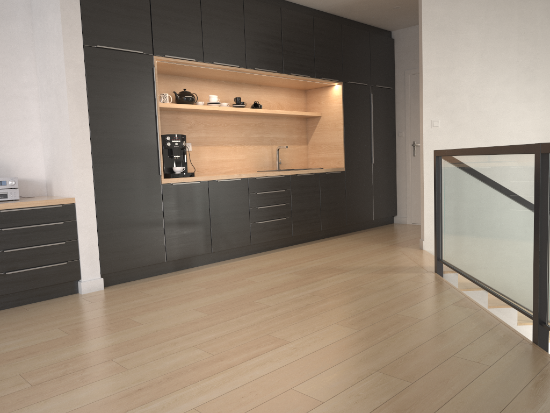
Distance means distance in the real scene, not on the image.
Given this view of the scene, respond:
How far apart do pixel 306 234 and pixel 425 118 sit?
1852 mm

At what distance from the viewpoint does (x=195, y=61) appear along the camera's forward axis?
4.35 m

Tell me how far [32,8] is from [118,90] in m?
0.99

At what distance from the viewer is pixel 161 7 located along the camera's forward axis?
161 inches

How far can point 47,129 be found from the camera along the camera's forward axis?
3903 mm

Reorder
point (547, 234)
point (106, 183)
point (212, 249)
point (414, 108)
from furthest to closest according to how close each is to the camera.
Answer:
1. point (414, 108)
2. point (212, 249)
3. point (106, 183)
4. point (547, 234)

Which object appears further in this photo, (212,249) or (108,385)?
(212,249)

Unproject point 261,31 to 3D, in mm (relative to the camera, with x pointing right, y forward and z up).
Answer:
(-141, 4894, 1796)

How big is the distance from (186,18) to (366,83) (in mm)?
2781

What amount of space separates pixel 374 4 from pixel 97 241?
3981 millimetres

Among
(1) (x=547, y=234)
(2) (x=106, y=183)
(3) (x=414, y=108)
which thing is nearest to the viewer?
(1) (x=547, y=234)

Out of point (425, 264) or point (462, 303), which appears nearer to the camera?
point (462, 303)

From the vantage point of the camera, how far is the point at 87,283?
3710mm

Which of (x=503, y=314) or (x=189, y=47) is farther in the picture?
(x=189, y=47)

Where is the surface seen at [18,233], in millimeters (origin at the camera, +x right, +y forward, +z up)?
(-1812, 3365, -188)

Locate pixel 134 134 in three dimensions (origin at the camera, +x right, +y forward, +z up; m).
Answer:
(-1.17, 3.95, 0.59)

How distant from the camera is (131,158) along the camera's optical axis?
12.9 ft

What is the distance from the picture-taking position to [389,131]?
21.8ft

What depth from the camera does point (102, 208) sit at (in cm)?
379

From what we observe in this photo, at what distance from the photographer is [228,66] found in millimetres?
4612

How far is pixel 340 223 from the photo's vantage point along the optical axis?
594 cm

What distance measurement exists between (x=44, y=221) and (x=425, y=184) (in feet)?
11.4

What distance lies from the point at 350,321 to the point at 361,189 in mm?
3581
